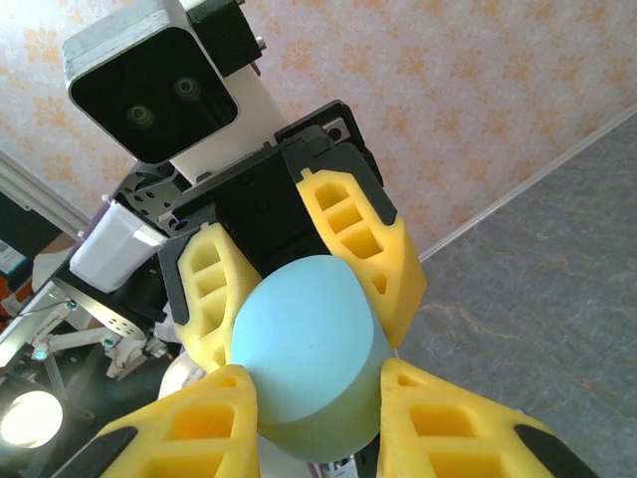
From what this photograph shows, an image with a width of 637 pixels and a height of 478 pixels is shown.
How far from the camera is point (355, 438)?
0.287ft

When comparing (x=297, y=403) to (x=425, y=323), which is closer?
(x=297, y=403)

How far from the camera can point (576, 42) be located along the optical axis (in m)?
0.655

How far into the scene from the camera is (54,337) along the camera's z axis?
1.211 metres

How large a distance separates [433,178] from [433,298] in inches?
9.30

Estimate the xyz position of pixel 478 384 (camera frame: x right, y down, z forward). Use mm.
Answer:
(198, 190, 493)

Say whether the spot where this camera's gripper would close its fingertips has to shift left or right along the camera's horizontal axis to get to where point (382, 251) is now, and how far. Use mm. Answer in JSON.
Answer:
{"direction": "right", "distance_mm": 19}

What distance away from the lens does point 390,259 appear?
0.117 m

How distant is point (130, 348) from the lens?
1268 mm

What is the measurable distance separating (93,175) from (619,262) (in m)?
0.799

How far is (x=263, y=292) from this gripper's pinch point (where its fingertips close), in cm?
3.1

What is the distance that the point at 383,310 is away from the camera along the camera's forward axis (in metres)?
0.111

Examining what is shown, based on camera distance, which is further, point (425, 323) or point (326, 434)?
point (425, 323)

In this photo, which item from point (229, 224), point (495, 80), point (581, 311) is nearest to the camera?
point (229, 224)

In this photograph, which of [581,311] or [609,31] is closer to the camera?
[581,311]

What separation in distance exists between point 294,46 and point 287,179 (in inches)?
20.61

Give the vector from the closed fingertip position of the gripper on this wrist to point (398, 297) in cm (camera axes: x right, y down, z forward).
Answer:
(2.2, -1.7, 1.9)

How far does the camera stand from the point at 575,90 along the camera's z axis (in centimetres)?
69.4

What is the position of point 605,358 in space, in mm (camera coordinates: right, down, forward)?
(308, 134, 419)

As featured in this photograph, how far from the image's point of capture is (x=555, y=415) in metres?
0.414

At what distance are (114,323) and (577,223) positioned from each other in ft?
2.016

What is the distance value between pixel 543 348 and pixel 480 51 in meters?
0.477

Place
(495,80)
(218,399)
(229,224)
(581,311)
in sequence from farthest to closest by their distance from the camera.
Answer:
(495,80)
(581,311)
(229,224)
(218,399)

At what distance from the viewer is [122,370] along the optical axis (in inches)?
50.54

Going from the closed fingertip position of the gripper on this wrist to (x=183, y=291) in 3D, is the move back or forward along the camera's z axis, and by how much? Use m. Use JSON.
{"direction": "forward", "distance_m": 0.039}

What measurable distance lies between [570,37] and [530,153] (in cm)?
20.1

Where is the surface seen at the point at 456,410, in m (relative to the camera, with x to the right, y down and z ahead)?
(0.024, 0.032, 0.070)
